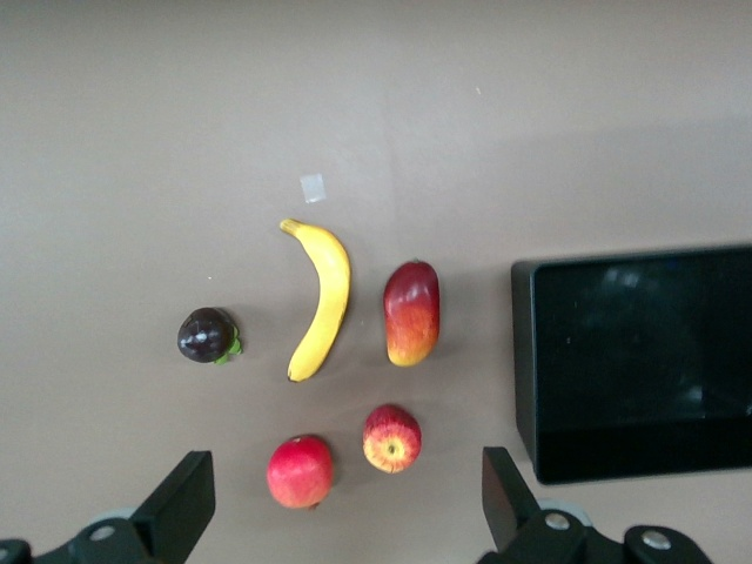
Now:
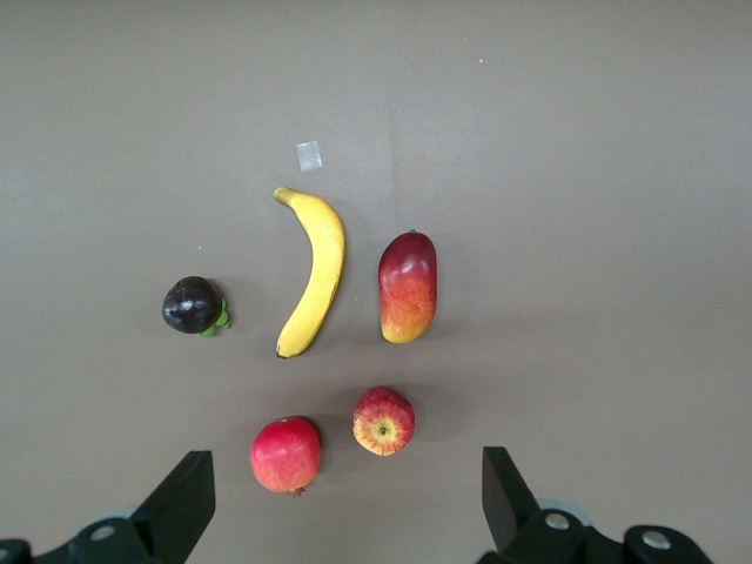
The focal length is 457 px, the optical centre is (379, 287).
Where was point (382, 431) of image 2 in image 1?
[391, 450]
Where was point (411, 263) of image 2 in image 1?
[415, 292]
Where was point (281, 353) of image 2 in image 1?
[292, 377]
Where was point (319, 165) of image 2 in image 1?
[322, 196]
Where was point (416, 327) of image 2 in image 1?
[421, 351]
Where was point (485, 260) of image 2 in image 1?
[486, 283]
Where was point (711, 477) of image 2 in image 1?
[703, 481]
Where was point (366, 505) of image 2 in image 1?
[376, 516]
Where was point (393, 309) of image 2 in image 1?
[398, 335]
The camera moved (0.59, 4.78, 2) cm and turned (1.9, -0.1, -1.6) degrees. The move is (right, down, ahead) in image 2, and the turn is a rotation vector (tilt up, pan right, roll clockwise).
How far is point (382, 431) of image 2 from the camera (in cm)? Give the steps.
Match in image 1: (391, 450)
Lens distortion: small
Corrected for the turn = (391, 450) rotated by (-1.9, 0.1, 1.6) degrees = (387, 468)
Shift in y = 468 - 431 = 37 px
Pixels from centre = 468 - 287 = 181 px
Depth = (focal length × move down - pixels from centre × move ahead) / shift = (457 × 4.78 - 181 × 2) / 37 = (2184.46 - 362) / 37 = 1822.46 / 37 = 49.3 cm
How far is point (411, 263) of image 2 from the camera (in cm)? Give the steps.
Match in image 1: (415, 292)
Lens distortion: small
Corrected for the turn = (415, 292) rotated by (-1.9, 0.1, 1.6) degrees = (415, 308)
Shift in y = 308 - 263 = 45 px
Pixels from centre = 308 - 287 = 21 px
Depth = (focal length × move down - pixels from centre × move ahead) / shift = (457 × 4.78 - 21 × 2) / 45 = (2184.46 - 42) / 45 = 2142.46 / 45 = 47.6 cm
